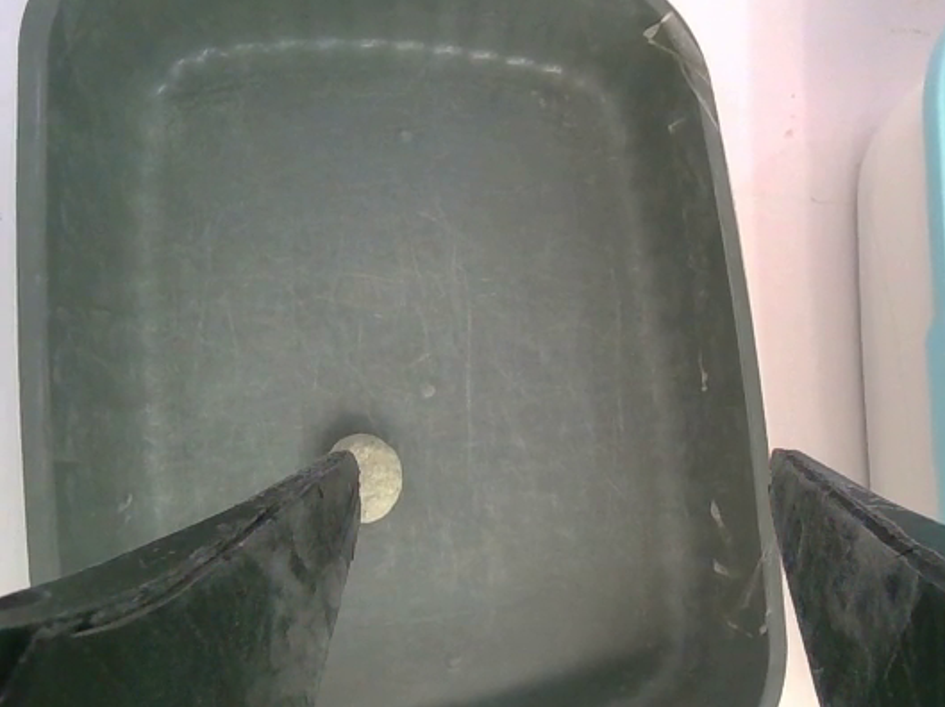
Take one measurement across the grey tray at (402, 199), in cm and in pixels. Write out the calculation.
True size: about 25.8 cm
Edges: (22, 381), (756, 381)
Size in pixels = 756 - 22 = 734 px
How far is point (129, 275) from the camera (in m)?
0.273
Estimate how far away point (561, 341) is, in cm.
32.8
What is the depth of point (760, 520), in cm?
28.0
